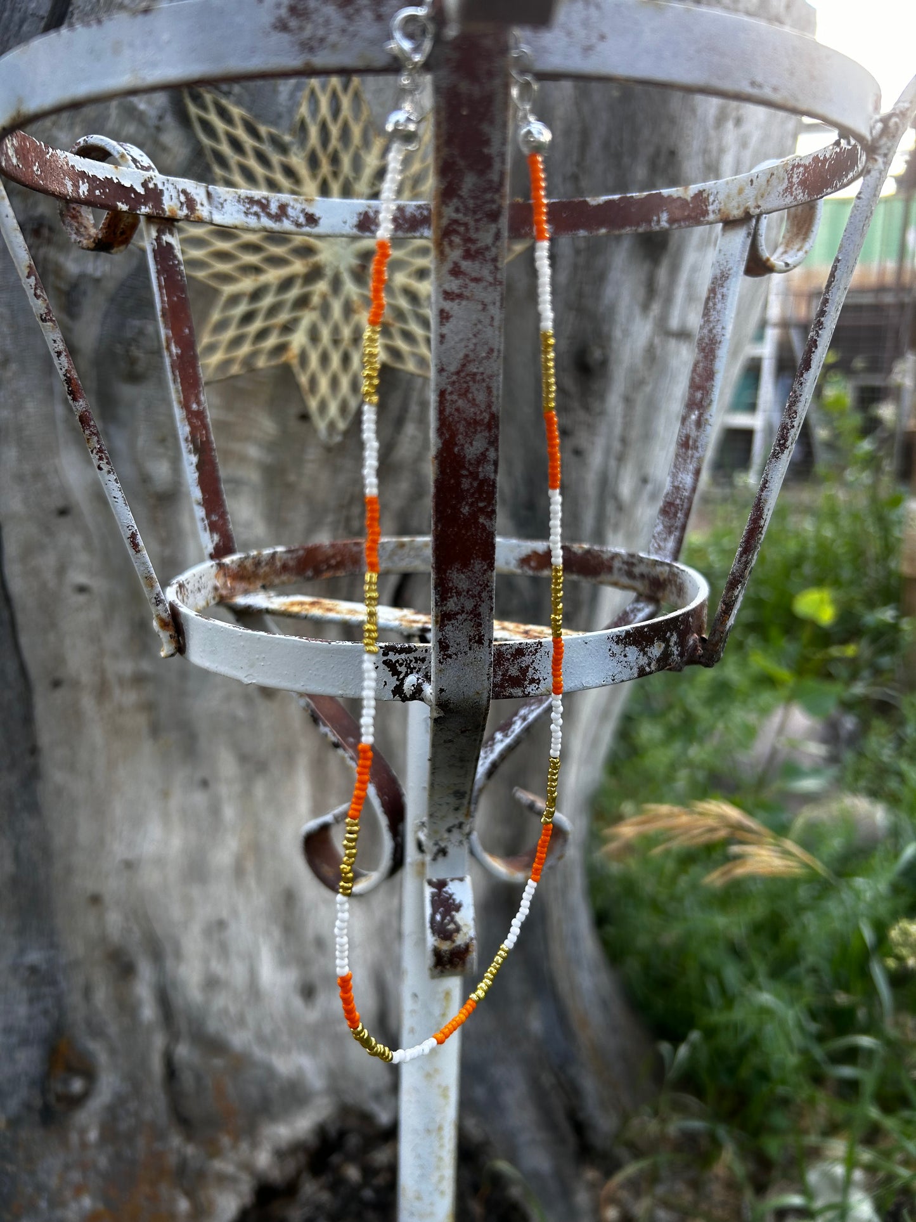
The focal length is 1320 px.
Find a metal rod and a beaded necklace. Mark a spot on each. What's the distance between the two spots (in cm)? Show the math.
Metal rod: at (463, 446), depth ≈ 22.3 cm
Beaded necklace: at (371, 366), depth ≈ 23.1 cm
Gap in the image plane ≈ 2.2 cm
Depth gap = 23.1 - 22.3 = 0.8 cm
Straight-line distance = √(gap in the image plane² + depth gap²) = √(2.2² + 0.8²) = 2.3 cm
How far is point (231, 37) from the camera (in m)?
0.208
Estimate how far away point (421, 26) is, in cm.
20.1
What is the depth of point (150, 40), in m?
0.214
